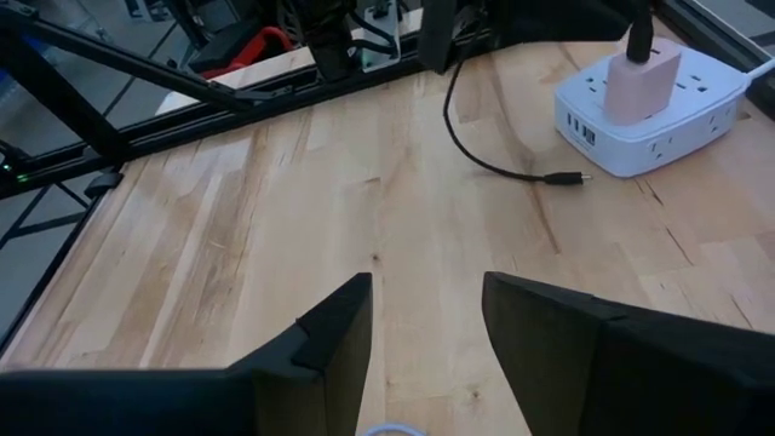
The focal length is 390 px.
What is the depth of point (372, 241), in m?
0.34
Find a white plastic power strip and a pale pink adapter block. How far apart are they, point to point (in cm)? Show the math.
White plastic power strip: pixel (631, 149), depth ~ 28.0 cm
Pale pink adapter block: pixel (642, 84), depth ~ 26.2 cm
Offset in the image plane ~ 4.1 cm
Depth offset = 28.0 - 26.2 = 1.8 cm
Total distance = sqrt(offset in the image plane**2 + depth offset**2) = sqrt(4.1**2 + 1.8**2) = 4.5 cm
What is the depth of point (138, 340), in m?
0.35
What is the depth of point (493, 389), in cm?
24.0
